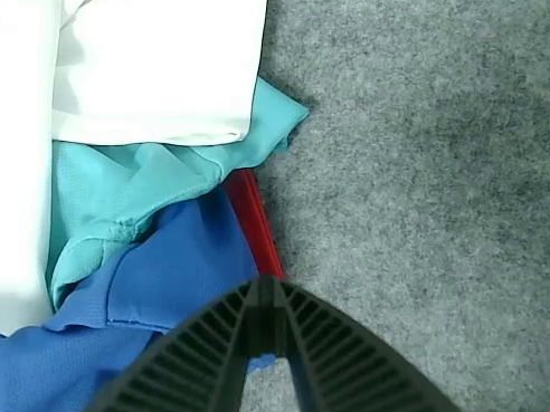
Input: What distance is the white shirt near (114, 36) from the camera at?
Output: 10 in
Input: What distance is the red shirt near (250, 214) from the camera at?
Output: 10 in
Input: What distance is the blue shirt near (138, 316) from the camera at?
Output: 7 in
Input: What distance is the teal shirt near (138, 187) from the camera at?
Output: 8 in
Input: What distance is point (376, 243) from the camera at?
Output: 10 in
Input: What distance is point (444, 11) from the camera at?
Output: 10 in
